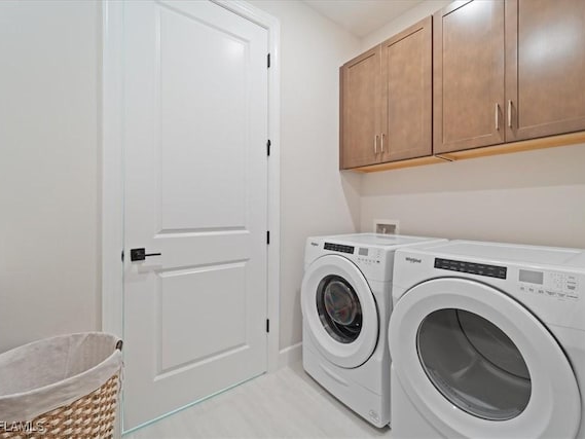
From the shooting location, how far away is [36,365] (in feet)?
3.84

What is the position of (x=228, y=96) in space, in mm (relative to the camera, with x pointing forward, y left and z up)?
(1711, 382, 745)

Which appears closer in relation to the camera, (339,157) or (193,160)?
(193,160)

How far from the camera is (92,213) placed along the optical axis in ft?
4.38

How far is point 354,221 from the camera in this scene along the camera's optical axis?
2.41m

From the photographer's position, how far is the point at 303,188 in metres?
2.07

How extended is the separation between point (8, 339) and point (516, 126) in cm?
242

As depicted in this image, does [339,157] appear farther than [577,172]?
Yes

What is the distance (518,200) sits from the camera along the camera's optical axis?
155 cm

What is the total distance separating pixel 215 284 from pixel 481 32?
6.48 ft

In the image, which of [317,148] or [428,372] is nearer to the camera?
[428,372]

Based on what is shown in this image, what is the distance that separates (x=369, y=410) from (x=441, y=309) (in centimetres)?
67

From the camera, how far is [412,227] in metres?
2.08

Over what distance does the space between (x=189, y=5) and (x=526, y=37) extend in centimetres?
170

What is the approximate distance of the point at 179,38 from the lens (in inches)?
60.4

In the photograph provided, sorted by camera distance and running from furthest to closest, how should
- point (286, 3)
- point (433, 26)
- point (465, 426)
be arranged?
1. point (286, 3)
2. point (433, 26)
3. point (465, 426)

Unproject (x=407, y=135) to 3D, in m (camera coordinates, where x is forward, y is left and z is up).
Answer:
(1.76, -0.74, 0.54)

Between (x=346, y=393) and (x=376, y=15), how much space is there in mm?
2583

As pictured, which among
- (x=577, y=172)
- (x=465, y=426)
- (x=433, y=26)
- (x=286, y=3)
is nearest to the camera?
(x=465, y=426)

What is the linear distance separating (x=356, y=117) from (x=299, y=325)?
1.62m

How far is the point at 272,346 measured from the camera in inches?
75.5

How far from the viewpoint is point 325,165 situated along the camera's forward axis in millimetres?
2195

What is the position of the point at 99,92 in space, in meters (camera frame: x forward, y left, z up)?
(1.33, 0.89, 0.59)
